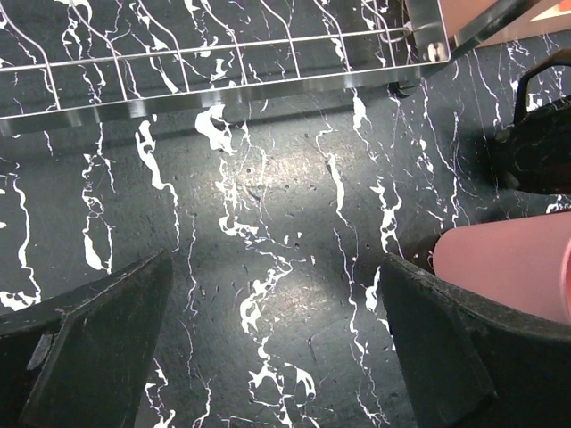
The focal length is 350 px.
[request] I'd like to know which is nearer the camera: the spot at pixel (509, 366) or the spot at pixel (111, 213).
[reply] the spot at pixel (509, 366)
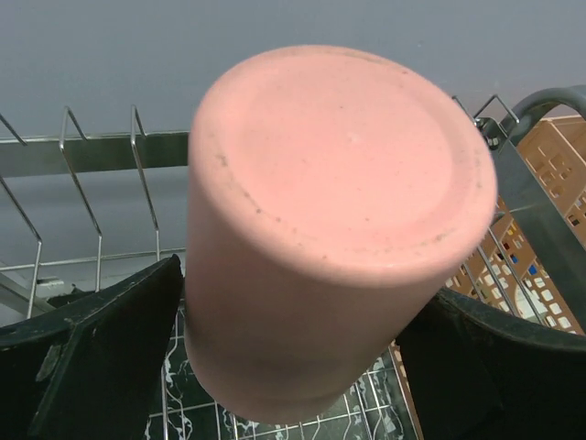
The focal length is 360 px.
[request] I'd like to know which is nearer the camera: the spot at pixel (234, 296) or the spot at pixel (99, 106).
[reply] the spot at pixel (234, 296)
